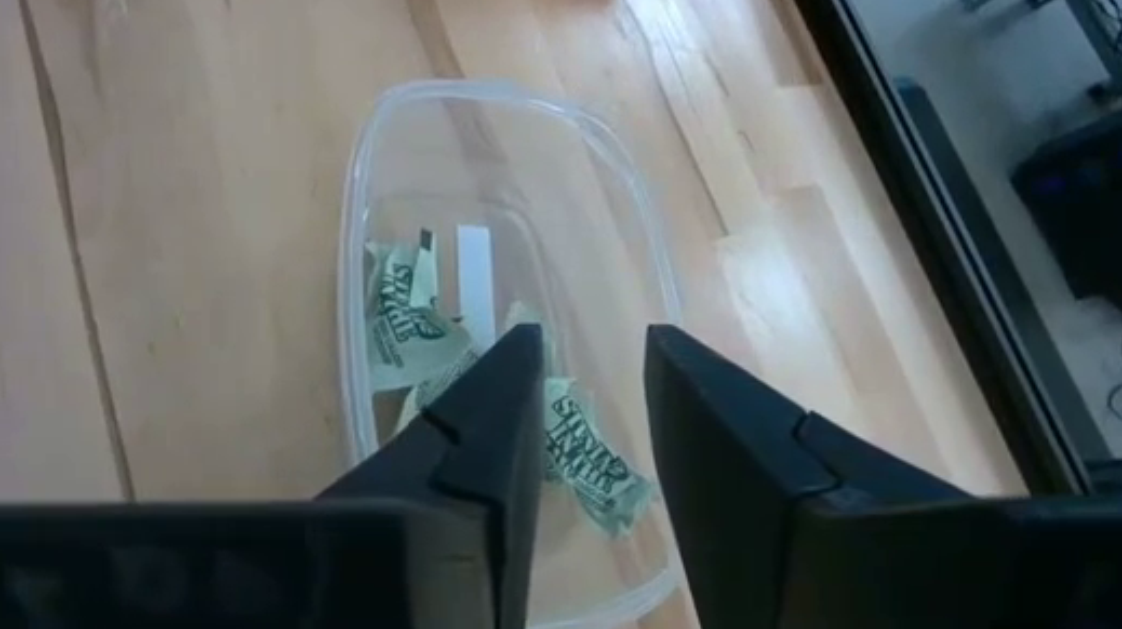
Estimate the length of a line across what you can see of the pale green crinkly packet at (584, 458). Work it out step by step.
Physical size: about 1.6 cm
Edges: (561, 477), (605, 442)
Size in pixels = sqrt((605 - 561)^2 + (477 - 442)^2) = 56 px
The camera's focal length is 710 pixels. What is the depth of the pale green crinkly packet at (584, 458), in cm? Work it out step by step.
Depth = focal length * physical size / size in pixels = 710 * 1.6 / 56 = 20.3 cm
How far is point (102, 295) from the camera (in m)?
0.179
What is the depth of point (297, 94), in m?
0.227
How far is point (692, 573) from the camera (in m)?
0.090
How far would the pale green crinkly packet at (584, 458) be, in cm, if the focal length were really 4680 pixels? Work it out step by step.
Depth = focal length * physical size / size in pixels = 4680 * 1.6 / 56 = 133.7 cm
